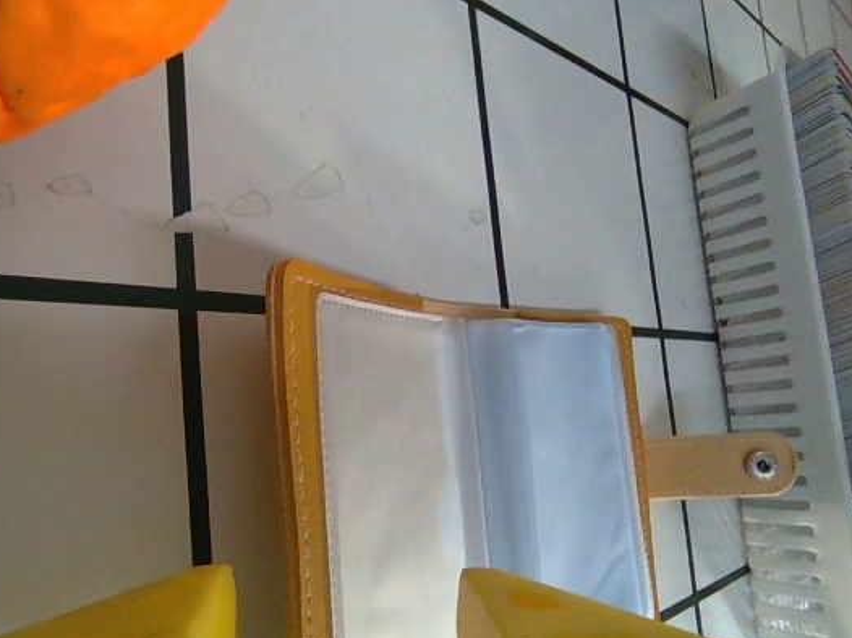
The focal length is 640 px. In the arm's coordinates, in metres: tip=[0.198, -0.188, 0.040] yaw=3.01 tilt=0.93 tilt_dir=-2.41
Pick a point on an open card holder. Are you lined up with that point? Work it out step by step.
Open card holder: pixel (387, 507)
Spot straight below the gripper: (296, 588)
Gap right in the image ≈ 0.029 m
Gap up in the image ≈ 0.012 m
Image right, in the arm's axes = (cos(yaw), sin(yaw)) = (cos(3.01), sin(3.01)) = (-0.991, 0.131)
Image up, in the arm's axes = (-sin(yaw), cos(yaw)) = (-0.131, -0.991)
Move = gap right × image right + gap up × image up = 0.029 × (-0.991, 0.131) + 0.012 × (-0.131, -0.991) = (-0.030, -0.008) m
Goal = tip + move = (0.198, -0.188) + (-0.030, -0.008) = (0.168, -0.196) m
Distance to move = √((-0.030)² + (-0.008)²) = 0.031 m
Lined up (within 0.02 m)? 0.031 ≥ 0.02, so no
